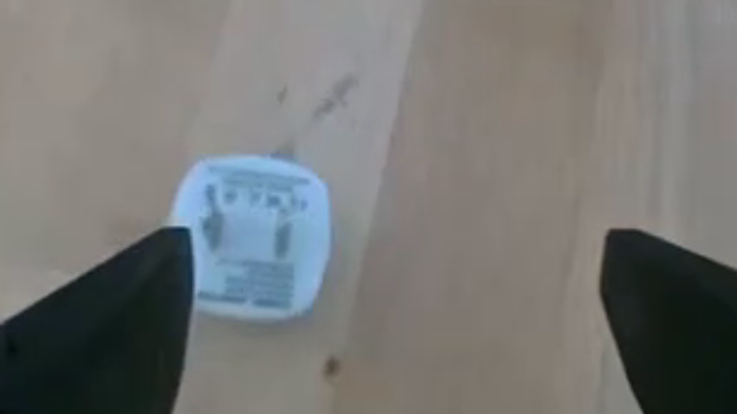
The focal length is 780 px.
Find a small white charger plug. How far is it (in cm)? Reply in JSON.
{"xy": [251, 237], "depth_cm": 14.3}
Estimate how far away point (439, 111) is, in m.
0.18
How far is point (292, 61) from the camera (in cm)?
18.4
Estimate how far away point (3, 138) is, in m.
0.17
